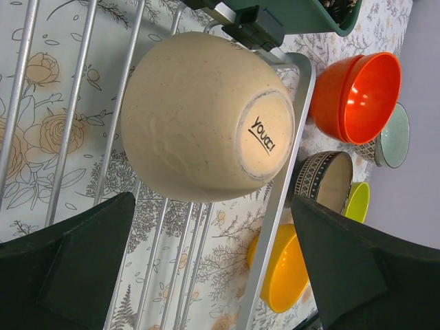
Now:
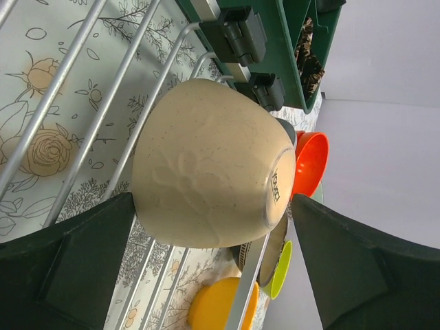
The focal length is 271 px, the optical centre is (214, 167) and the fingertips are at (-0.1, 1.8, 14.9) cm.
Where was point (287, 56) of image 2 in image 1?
out of view
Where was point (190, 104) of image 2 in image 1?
[158, 66]
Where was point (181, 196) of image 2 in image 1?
[160, 159]
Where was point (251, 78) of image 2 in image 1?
[236, 17]
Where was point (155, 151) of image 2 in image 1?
[133, 120]
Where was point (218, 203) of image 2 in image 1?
[192, 162]
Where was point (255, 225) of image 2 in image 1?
[236, 180]
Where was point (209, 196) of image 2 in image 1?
[182, 156]
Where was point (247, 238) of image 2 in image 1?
[234, 193]
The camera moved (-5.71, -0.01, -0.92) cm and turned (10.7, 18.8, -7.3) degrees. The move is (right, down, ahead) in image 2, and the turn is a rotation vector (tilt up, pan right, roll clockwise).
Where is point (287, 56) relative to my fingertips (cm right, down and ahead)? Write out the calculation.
Same point in image 1: out of view, so can't triangulate
Depth by eye ≈ 20.3 cm
Right of the camera = (x - centre x) * depth / focal length = (287 - 214) * 20.3 / 271 = 5.5 cm
Down from the camera = (y - centre y) * depth / focal length = (56 - 167) * 20.3 / 271 = -8.3 cm
From the fingertips = (right, down, depth) - fingertips = (5.5, -8.3, 20.3) - (-0.1, 1.8, 14.9) = (5.6, -10.1, 5.4) cm
Between the fingers? no
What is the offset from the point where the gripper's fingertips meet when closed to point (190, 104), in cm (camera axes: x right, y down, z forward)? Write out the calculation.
Same point in image 1: (158, 66)
Lens distortion: small
Without the rotation = (158, 66) rotated by (-10.7, -18.8, 7.3) degrees = (73, 100)
Shift in x = 73 - 190 = -117 px
Pixels from centre = 73 - 214 = -141 px
Depth = (focal length * move right - pixels from centre * move ahead) / shift = (271 * (-5.71) - (-141) * (-0.92)) / (-117) = (-1547.41 - 129.72) / (-117) = -1677.13 / (-117) = 14.3 cm
Right of the camera = (x - centre x) * depth / focal length = (190 - 214) * 14.3 / 271 = -1.3 cm
Down from the camera = (y - centre y) * depth / focal length = (104 - 167) * 14.3 / 271 = -3.3 cm
From the fingertips = (right, down, depth) - fingertips = (-1.3, -3.3, 14.3) - (-0.1, 1.8, 14.9) = (-1.2, -5.1, -0.6) cm
Between the fingers? no
